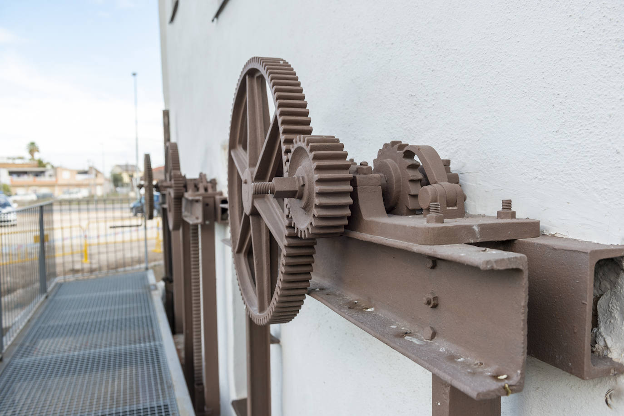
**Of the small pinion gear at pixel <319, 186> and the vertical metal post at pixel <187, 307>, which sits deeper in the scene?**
vertical metal post

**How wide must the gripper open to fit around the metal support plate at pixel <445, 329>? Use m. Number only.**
0.239

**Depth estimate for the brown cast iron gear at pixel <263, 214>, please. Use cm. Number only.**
173.0

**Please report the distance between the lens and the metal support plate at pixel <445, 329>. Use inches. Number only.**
48.1

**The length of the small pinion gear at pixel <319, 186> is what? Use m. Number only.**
0.216

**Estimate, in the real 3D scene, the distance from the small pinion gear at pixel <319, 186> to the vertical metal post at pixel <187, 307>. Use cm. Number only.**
381.4

